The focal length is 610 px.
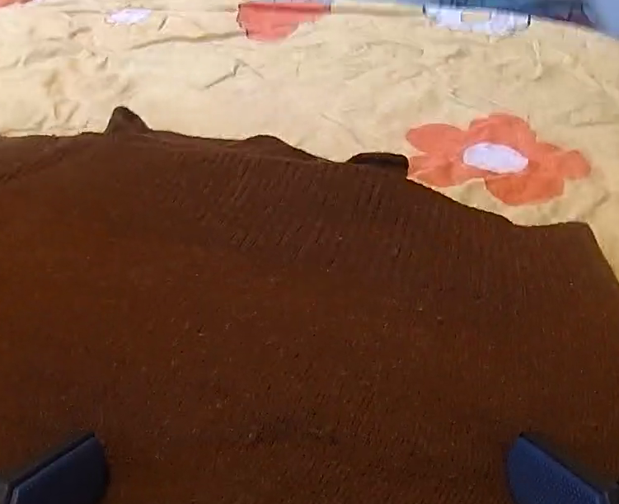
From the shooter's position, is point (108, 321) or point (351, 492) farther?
point (108, 321)

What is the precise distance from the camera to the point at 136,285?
0.205 m

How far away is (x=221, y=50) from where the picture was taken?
0.459 m

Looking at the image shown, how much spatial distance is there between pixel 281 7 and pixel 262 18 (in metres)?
0.051

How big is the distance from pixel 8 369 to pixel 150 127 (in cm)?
19.8

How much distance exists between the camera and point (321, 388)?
164 mm

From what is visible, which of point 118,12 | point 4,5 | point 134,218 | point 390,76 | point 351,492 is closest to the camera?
point 351,492

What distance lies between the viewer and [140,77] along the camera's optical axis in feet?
1.356

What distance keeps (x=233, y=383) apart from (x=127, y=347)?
37 mm

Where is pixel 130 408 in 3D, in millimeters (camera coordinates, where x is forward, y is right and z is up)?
(160, -49, -42)

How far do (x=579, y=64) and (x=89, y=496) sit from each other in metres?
0.462

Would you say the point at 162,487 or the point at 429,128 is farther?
the point at 429,128

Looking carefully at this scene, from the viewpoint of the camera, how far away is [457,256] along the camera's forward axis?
0.687 ft

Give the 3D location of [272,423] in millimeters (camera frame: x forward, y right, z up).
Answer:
(155, -10, -44)

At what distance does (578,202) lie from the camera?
263mm

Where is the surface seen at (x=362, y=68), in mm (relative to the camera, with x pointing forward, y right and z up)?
(420, 37, 130)

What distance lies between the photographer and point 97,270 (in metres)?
0.212

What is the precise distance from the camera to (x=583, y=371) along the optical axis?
0.158 metres

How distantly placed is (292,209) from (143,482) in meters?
0.128

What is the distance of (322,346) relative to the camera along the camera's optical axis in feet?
0.580

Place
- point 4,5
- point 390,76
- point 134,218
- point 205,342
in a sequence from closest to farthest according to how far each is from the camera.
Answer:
point 205,342 → point 134,218 → point 390,76 → point 4,5

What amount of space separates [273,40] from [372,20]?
11.5cm

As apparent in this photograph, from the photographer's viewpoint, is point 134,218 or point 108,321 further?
point 134,218
